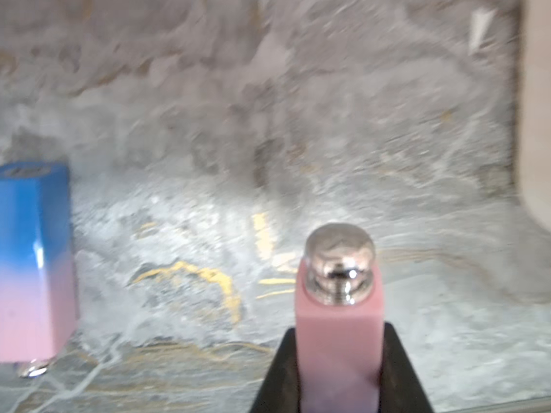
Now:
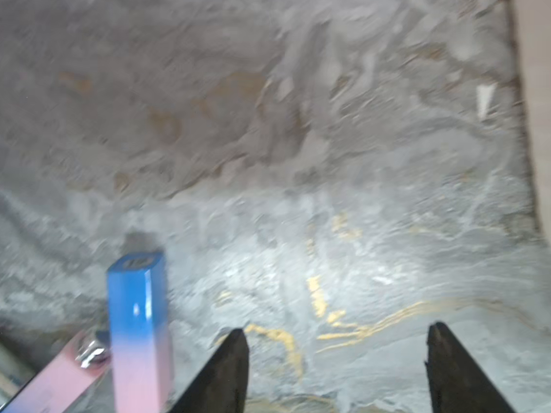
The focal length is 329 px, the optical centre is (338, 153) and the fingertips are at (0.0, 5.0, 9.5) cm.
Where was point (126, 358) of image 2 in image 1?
[6, 290]
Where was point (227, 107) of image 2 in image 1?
out of view
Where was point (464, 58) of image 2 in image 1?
out of view
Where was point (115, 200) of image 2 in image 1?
out of view
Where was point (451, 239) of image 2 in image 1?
[420, 186]
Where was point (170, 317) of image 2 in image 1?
[75, 245]
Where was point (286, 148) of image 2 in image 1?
[237, 52]
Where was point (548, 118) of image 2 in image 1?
[548, 53]
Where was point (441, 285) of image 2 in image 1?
[404, 235]
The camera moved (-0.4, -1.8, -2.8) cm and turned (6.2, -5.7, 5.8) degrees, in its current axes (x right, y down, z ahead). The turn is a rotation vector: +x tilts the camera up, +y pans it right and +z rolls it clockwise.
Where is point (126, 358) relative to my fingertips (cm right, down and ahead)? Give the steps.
Match in image 1: (6, 290)
Lens distortion: small
Corrected for the turn = (6, 290) rotated by (-6.2, 5.7, -5.8) degrees = (67, 350)
Parallax in x = 67 − 126 = -59 px
Pixels from centre = 67 − 338 = -271 px
Depth = (focal length × move right − pixels from centre × move ahead) ÷ parallax = (329 × (-0.4) − (-271) × (-2.8)) ÷ (-59) = (-131.6 − 758.8) ÷ (-59) = -890.4 ÷ (-59) = 15.1 cm
Right of the camera ≈ -9.8 cm
Down from the camera ≈ 8.8 cm
Offset = (right, down, depth) − fingertips = (-9.8, 8.8, 15.1) − (0.0, 5.0, 9.5) = (-9.8, 3.8, 5.6) cm
Between the fingers? no
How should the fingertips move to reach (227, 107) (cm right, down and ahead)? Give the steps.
Match in image 1: out of view, so can't triangulate
Depth ≈ 16.0 cm
Right of the camera = (x − centre x) × depth ÷ focal length = (227 − 338) × 16.0 ÷ 329 = -5.4 cm
Down from the camera = (y − centre y) × depth ÷ focal length = (107 − 153) × 16.0 ÷ 329 = -2.2 cm
Offset = (right, down, depth) − fingertips = (-5.4, -2.2, 16.0) − (0.0, 5.0, 9.5) = (-5.4, -7.2, 6.5) cm
Between the fingers? no
